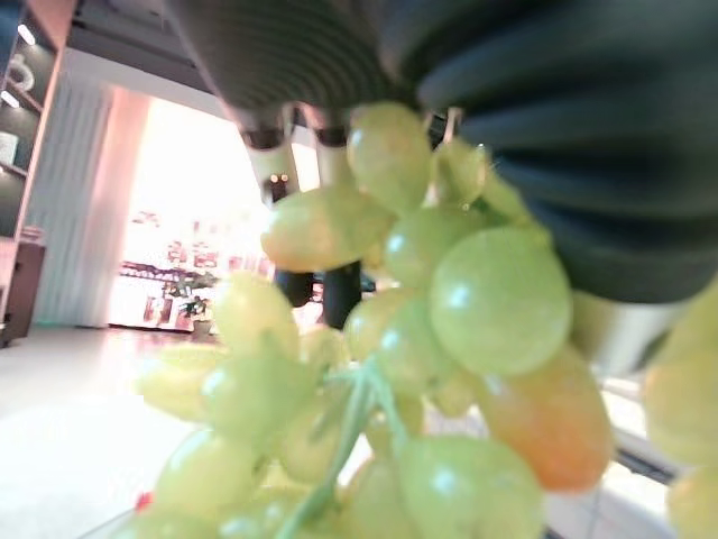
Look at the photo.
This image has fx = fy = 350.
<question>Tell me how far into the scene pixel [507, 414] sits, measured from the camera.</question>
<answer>About 6.6 centimeters.</answer>
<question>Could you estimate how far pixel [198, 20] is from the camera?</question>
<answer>About 6.2 centimeters.</answer>
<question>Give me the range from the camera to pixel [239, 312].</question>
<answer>About 8.8 centimeters.</answer>
